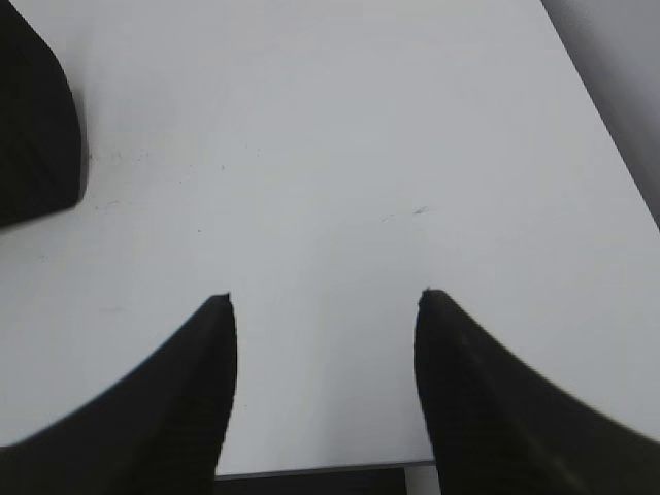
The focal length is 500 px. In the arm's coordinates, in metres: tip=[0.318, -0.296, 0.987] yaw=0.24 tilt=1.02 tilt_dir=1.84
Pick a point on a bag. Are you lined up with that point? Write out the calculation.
Bag: at (36, 135)
Going straight down, the gripper lands at: (340, 470)
Offset right in the picture ≈ -0.205 m
Offset up in the picture ≈ 0.211 m
Picture right, in the arm's axes = (cos(yaw), sin(yaw)) = (cos(0.24), sin(0.24)) = (0.971, 0.238)
Picture up, in the arm's axes = (-sin(yaw), cos(yaw)) = (-0.238, 0.971)
Move = offset right × picture right + offset up × picture up = -0.205 × (0.971, 0.238) + 0.211 × (-0.238, 0.971) = (-0.249, 0.156) m
New position = tip + move = (0.318, -0.296) + (-0.249, 0.156) = (0.069, -0.140) m
Distance to move = √((-0.249)² + 0.156²) = 0.294 m
Lined up (within 0.02 m)? 0.294 ≥ 0.02, so no
